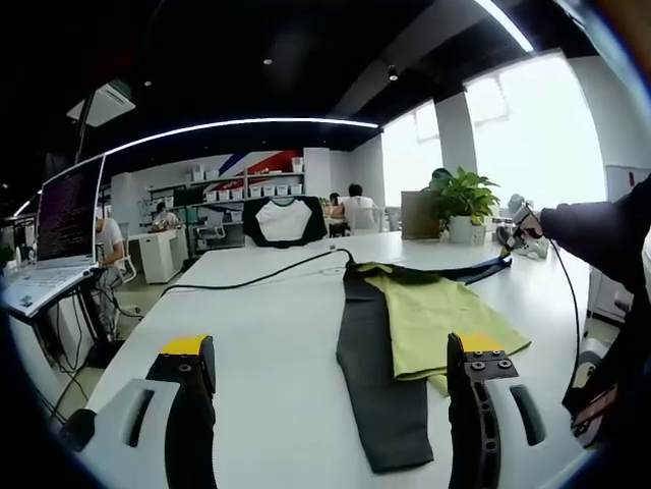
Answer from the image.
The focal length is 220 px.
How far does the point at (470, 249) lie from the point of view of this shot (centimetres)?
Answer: 76.7
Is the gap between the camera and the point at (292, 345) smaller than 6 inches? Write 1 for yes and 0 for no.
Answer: 0
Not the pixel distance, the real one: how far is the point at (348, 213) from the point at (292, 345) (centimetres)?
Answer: 282.8
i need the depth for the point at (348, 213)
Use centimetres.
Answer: 302.6
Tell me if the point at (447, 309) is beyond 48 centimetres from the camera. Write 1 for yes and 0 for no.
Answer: 0
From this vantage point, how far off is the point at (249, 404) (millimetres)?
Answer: 157
